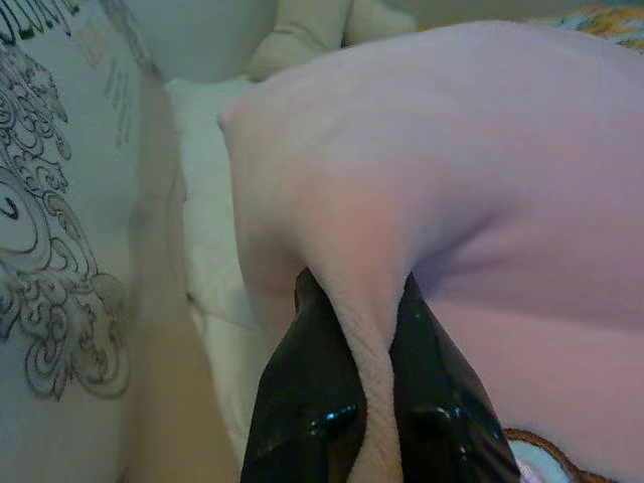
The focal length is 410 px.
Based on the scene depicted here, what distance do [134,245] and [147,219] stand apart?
86 mm

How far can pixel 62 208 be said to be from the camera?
267 millimetres

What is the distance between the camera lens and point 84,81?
1.410 feet

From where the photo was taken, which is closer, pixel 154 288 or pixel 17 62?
pixel 17 62

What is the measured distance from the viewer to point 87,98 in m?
0.413

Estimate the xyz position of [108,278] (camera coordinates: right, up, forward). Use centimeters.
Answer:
(-15.3, -2.5, 29.2)

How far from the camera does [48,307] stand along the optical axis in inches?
8.15

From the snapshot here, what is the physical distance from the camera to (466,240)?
0.100 metres

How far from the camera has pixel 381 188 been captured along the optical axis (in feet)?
0.255

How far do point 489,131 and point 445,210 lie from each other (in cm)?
4.1

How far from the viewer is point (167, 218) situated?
1.795 ft

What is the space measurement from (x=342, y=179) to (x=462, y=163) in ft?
0.115

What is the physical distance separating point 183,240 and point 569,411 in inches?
20.29

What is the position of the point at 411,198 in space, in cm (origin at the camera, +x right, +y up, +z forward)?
(1.7, 0.9, 8.0)

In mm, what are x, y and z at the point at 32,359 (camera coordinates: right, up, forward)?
(-128, -51, 182)

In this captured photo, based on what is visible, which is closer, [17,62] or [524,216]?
[524,216]

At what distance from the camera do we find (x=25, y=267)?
0.201 m

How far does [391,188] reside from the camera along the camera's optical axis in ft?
0.258

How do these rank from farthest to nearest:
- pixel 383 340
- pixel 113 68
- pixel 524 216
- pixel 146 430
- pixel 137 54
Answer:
pixel 137 54 > pixel 113 68 > pixel 146 430 > pixel 524 216 > pixel 383 340

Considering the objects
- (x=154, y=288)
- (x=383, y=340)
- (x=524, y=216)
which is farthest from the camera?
(x=154, y=288)

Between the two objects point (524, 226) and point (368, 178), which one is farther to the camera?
point (524, 226)

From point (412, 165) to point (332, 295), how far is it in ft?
0.120

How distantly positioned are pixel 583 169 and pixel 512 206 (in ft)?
0.098
